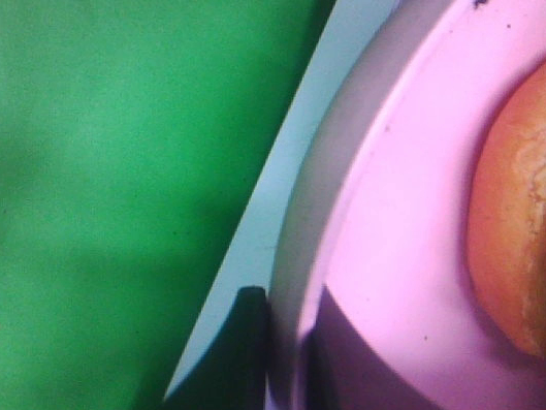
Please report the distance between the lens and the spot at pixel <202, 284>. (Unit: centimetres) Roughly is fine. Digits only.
20
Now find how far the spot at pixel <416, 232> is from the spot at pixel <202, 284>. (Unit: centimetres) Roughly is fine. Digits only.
9
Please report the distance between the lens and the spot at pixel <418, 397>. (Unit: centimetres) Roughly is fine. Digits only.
8
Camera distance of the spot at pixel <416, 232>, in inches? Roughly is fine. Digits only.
6
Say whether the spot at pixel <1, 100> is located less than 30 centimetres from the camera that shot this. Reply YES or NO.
YES
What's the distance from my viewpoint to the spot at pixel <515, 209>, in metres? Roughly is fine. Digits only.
0.14
